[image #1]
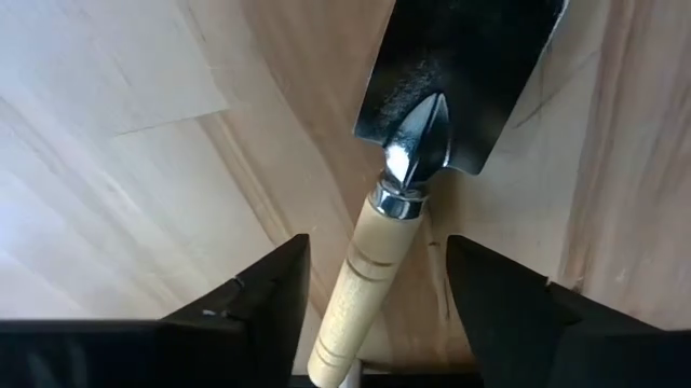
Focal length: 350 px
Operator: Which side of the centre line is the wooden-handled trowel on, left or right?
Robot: right
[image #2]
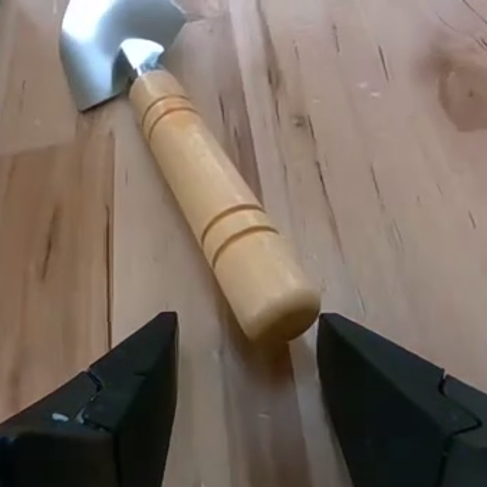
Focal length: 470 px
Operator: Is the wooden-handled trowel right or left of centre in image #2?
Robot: left
